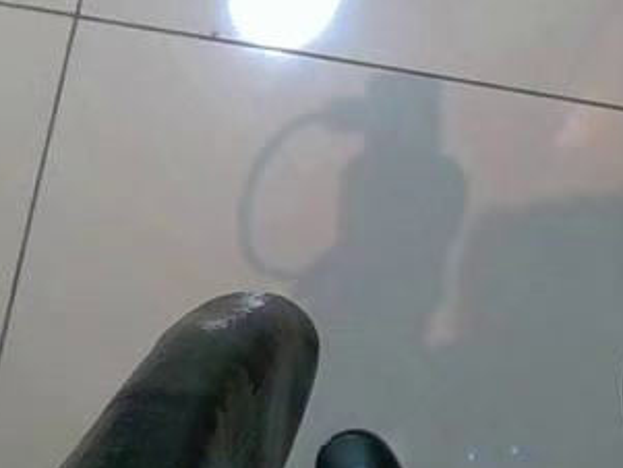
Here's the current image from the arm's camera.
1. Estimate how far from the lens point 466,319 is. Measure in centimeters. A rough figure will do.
About 65 cm.
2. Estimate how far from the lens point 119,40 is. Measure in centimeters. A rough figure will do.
About 71 cm.
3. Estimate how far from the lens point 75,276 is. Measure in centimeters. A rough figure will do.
About 71 cm.
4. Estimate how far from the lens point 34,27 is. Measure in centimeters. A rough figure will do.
About 72 cm.
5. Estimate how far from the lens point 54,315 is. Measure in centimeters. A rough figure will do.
About 71 cm.
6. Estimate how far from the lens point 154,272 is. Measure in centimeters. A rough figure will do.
About 70 cm.
